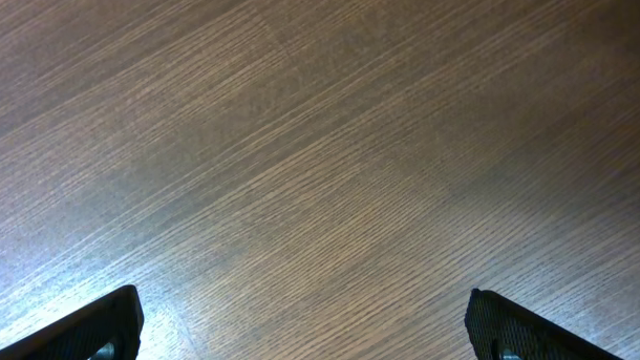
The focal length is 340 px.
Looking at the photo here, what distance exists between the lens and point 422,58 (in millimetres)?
249

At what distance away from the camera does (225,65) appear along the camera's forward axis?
0.826 feet

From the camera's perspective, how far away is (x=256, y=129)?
0.812 feet

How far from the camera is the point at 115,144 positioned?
0.248 metres

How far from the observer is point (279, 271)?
0.784ft

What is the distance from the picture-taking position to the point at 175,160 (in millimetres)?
247

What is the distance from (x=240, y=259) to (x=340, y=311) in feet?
0.257

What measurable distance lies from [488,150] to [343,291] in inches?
5.61

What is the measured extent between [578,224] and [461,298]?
97 millimetres

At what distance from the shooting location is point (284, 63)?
25.1cm

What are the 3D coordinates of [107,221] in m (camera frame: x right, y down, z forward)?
(-0.155, 0.031, 0.244)

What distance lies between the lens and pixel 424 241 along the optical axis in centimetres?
23.9

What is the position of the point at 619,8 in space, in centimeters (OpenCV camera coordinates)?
(21.8, -12.4, 25.0)

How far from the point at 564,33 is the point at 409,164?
0.492 feet

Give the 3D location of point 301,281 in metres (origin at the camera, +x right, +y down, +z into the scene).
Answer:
(-0.013, 0.071, 0.238)

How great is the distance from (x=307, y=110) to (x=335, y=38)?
0.059m

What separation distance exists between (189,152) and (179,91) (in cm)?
4.7

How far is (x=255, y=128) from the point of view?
0.812 ft
